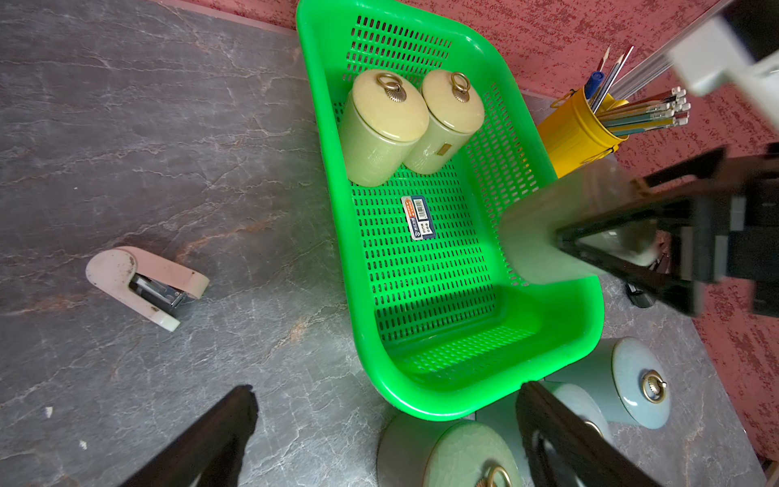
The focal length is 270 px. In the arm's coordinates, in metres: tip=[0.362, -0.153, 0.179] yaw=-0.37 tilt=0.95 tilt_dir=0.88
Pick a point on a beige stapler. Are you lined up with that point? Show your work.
Beige stapler: at (147, 281)
Where the gripper would land if lowered straight down: (309, 380)
Offset right in the image ≈ -0.127 m
Offset up in the image ≈ 0.064 m
Image right, in the arm's axes = (cos(yaw), sin(yaw)) = (cos(-0.37), sin(-0.37)) = (0.932, -0.362)
Image up, in the arm's axes = (-sin(yaw), cos(yaw)) = (0.362, 0.932)
Move = offset right · image right + offset up · image up = -0.127 · (0.932, -0.362) + 0.064 · (0.362, 0.932) = (-0.095, 0.106) m
Goal = tip + move = (0.362, -0.153) + (-0.095, 0.106) = (0.267, -0.047) m
Length of the move = √((-0.095)² + 0.106²) = 0.142 m
Lined up (within 0.02 m)? 0.142 ≥ 0.02, so no
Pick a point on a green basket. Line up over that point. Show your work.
Green basket: at (458, 332)
Where the gripper would land if lowered straight down: (309, 380)
Offset right in the image ≈ 0.159 m
Offset up in the image ≈ 0.043 m
Image right, in the arm's axes = (cos(yaw), sin(yaw)) = (cos(-0.37), sin(-0.37)) = (0.932, -0.362)
Image up, in the arm's axes = (-sin(yaw), cos(yaw)) = (0.362, 0.932)
Move = offset right · image right + offset up · image up = 0.159 · (0.932, -0.362) + 0.043 · (0.362, 0.932) = (0.164, -0.017) m
Goal = tip + move = (0.362, -0.153) + (0.164, -0.017) = (0.526, -0.170) m
Length of the move = √(0.164² + (-0.017)²) = 0.165 m
Lined up before moving (within 0.02 m)? 0.165 ≥ 0.02, so no
